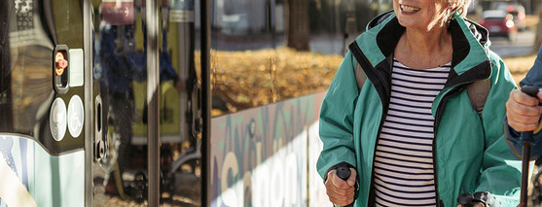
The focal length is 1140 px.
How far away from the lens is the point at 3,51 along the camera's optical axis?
11.8ft

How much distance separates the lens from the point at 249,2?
607 cm

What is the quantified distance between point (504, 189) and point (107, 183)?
1.64 metres

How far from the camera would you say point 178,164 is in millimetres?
5132

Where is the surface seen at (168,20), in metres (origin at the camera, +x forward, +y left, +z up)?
(5.03, 0.44, 0.36)

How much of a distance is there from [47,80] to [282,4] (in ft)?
9.84

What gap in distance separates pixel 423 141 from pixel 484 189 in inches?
9.8

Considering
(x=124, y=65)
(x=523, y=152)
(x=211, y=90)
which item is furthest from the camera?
(x=211, y=90)

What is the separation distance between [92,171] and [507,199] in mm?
1591

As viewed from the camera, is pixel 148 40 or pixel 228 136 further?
pixel 228 136

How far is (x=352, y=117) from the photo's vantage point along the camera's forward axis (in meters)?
3.76

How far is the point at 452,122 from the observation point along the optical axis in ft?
11.6

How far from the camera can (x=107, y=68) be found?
4.44m

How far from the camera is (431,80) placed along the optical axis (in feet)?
11.9

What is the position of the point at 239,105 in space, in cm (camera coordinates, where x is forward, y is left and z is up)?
(594, 16, -1)

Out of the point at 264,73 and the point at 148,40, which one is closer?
the point at 148,40

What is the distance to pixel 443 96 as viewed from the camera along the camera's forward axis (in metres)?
3.54

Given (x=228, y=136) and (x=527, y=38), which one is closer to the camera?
(x=228, y=136)

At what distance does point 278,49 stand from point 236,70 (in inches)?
34.6

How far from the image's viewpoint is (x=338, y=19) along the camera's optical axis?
27.3 feet

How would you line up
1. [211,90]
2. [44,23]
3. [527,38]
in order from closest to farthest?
[44,23], [211,90], [527,38]

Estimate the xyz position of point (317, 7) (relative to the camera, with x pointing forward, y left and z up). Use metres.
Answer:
(7.66, -0.31, 0.64)

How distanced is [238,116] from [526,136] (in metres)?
2.88
